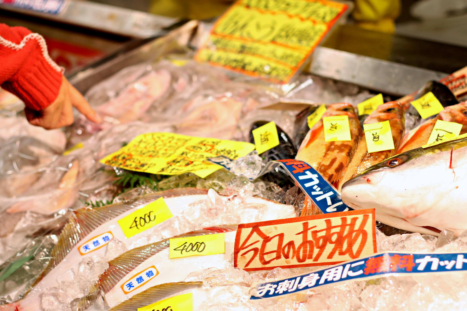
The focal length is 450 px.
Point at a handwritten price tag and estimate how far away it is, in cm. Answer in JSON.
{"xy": [174, 154], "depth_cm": 90.8}
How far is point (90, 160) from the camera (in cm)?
101.6
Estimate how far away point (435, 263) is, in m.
0.508
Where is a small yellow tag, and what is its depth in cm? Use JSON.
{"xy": [145, 218], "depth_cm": 75.8}
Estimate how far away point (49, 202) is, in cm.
94.0
